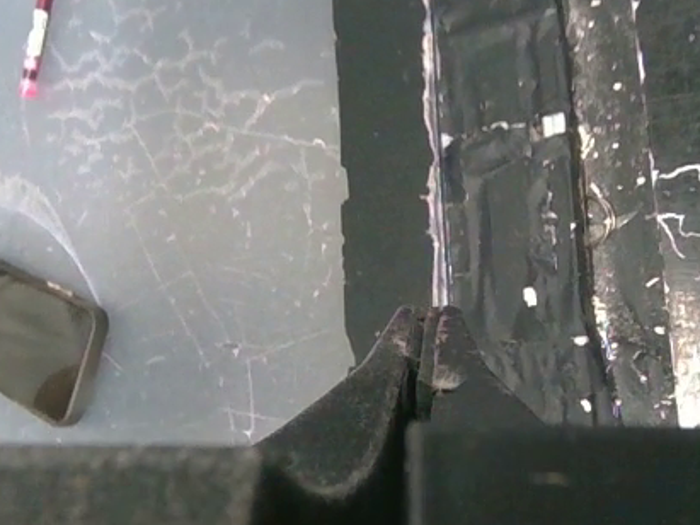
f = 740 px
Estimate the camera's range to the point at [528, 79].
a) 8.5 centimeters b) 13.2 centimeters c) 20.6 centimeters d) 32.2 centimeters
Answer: d) 32.2 centimeters
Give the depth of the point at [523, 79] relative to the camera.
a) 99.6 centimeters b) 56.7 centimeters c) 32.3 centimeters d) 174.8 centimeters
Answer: c) 32.3 centimeters
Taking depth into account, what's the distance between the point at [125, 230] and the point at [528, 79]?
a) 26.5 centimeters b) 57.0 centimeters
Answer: a) 26.5 centimeters
